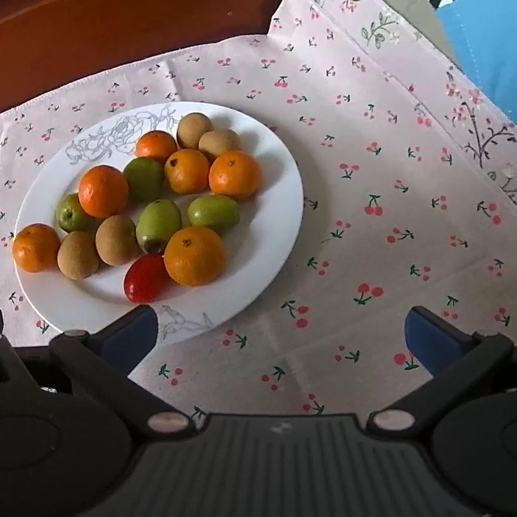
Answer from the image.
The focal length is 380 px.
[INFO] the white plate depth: 224mm
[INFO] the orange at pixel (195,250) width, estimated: 34mm
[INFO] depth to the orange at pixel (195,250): 198mm
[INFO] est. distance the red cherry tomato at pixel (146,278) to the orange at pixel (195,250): 34mm
